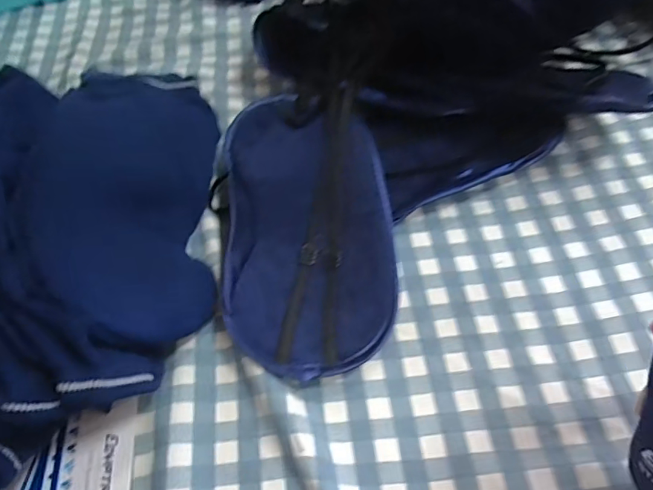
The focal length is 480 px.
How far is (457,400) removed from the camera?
8.50 inches

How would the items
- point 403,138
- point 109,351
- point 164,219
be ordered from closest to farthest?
point 109,351 → point 164,219 → point 403,138

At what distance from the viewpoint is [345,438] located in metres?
0.21

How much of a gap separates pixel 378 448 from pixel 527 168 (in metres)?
0.19

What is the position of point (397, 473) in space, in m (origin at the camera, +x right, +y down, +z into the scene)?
(0.030, 0.098, 0.200)

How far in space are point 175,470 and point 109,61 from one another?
1.041 feet

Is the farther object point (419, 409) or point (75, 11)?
point (75, 11)

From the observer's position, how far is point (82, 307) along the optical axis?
7.82 inches

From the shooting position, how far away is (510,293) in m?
0.25

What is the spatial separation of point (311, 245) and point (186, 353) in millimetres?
86

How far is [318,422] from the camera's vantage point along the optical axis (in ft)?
0.69

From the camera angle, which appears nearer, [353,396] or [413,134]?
[353,396]

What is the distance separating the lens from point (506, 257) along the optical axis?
0.26 metres

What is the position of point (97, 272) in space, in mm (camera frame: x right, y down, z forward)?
(-103, 12, 215)

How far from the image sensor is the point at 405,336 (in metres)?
0.24

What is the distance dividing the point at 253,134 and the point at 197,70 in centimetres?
10.5

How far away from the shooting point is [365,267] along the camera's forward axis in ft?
0.83

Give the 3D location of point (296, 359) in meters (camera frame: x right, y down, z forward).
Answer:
(-0.014, 0.054, 0.223)

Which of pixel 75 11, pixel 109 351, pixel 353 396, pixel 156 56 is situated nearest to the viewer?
pixel 109 351

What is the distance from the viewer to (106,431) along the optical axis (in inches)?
8.53

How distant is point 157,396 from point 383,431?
0.11 meters

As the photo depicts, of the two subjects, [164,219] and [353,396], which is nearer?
[353,396]

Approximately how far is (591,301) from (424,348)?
90mm
